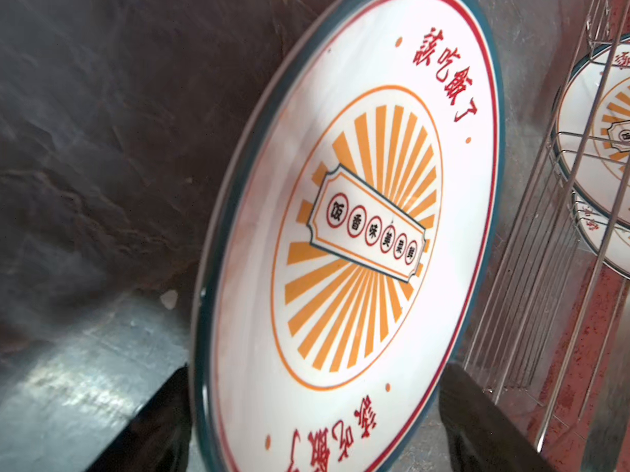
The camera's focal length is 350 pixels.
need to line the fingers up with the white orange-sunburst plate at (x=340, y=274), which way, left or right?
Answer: right
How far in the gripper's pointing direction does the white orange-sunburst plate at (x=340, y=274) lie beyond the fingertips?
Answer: 5.3 cm
